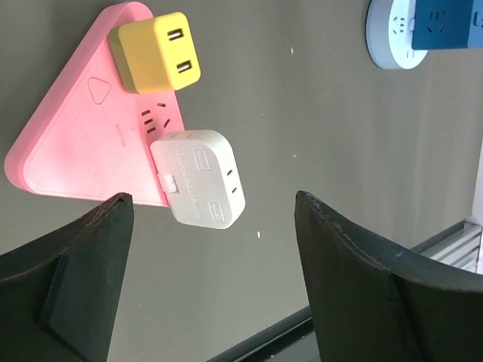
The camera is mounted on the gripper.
gripper pushed 4 centimetres where it points... still short of the pink power strip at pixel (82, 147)? Write 1 for yes and 0 for no.
1
gripper pushed 2.9 centimetres where it points... still short of the white adapter at pixel (196, 164)? Write 1 for yes and 0 for no.
1
Is the pink power strip on the gripper's right or left side?
left
